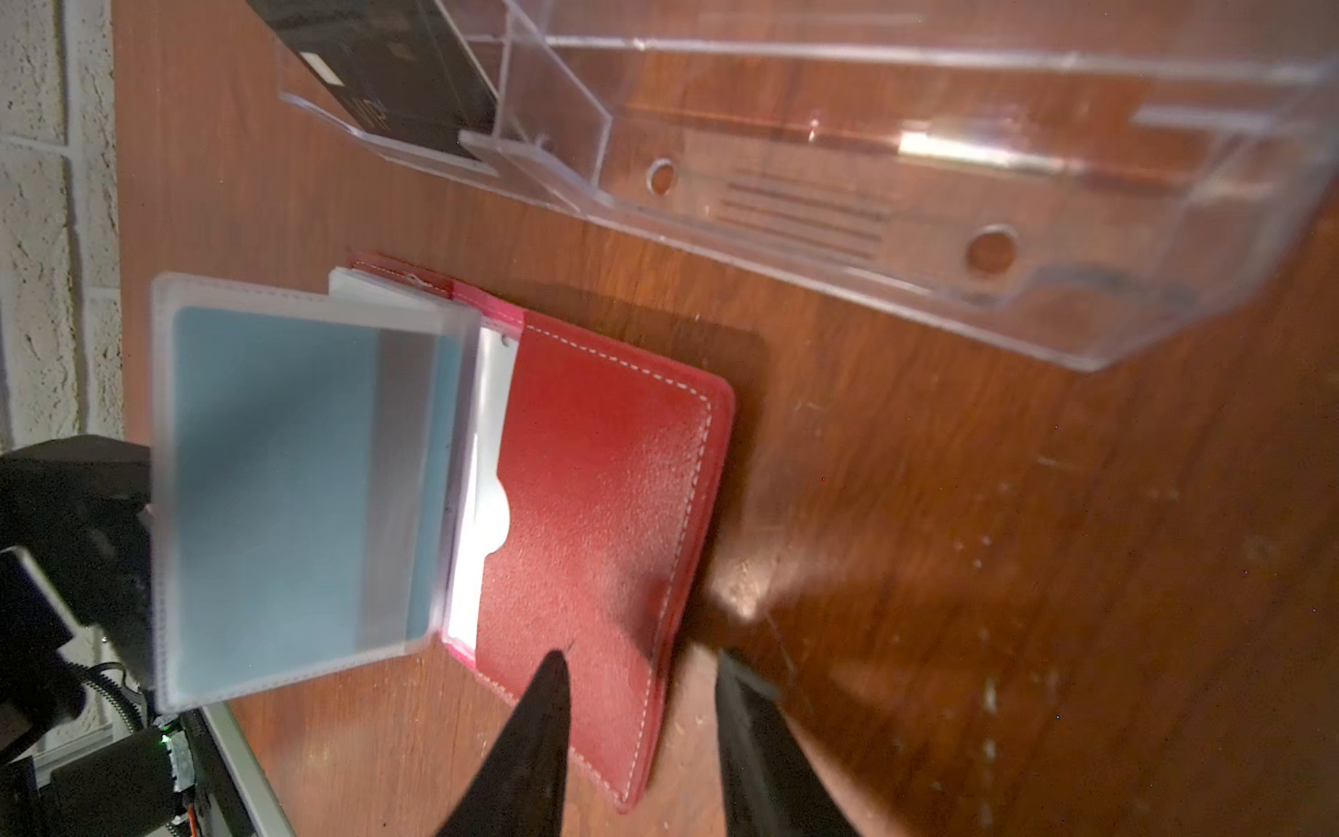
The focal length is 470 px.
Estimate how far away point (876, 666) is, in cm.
8.5
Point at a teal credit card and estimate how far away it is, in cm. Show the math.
Pixel: (290, 471)
Edge pixels: (283, 681), (316, 320)
Size in the image = sqrt((316 - 283)^2 + (681 - 320)^2) = 363 px
Physical size ≈ 8.6 cm
Depth = focal length * physical size / size in the image = 470 * 8.6 / 363 = 11.1 cm
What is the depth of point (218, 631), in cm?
10.7
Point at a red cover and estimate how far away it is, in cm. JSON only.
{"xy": [602, 492], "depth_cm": 10.6}
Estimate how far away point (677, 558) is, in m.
0.098
